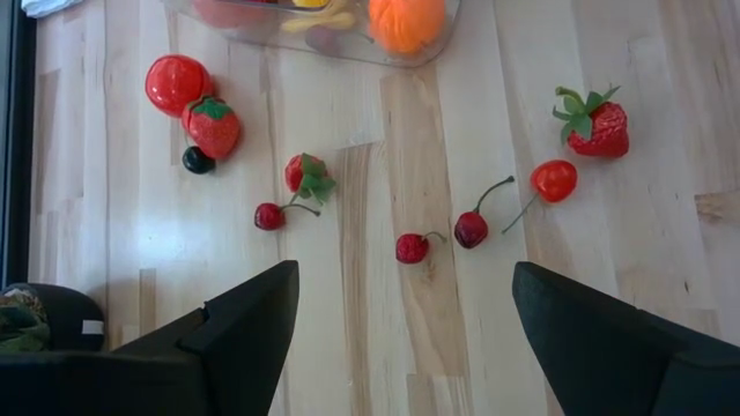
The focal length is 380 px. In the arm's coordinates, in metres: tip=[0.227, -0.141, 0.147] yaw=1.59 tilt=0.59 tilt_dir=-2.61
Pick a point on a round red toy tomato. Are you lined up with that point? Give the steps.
Round red toy tomato: at (175, 84)
Spot straight below the gripper: (459, 273)
Offset right in the picture ~ -0.224 m
Offset up in the picture ~ 0.156 m
Picture right, in the arm's axes = (cos(yaw), sin(yaw)) = (cos(1.59), sin(1.59)) = (-0.019, 1.000)
Picture up, in the arm's axes = (-sin(yaw), cos(yaw)) = (-1.000, -0.019)
Move = offset right * picture right + offset up * picture up = -0.224 * (-0.019, 1.000) + 0.156 * (-1.000, -0.019) = (-0.152, -0.227) m
New position = tip + move = (0.227, -0.141) + (-0.152, -0.227) = (0.075, -0.368) m
Distance to move = sqrt((-0.152)**2 + (-0.227)**2) = 0.273 m
Lined up (within 0.02 m)? 0.273 >= 0.02, so no
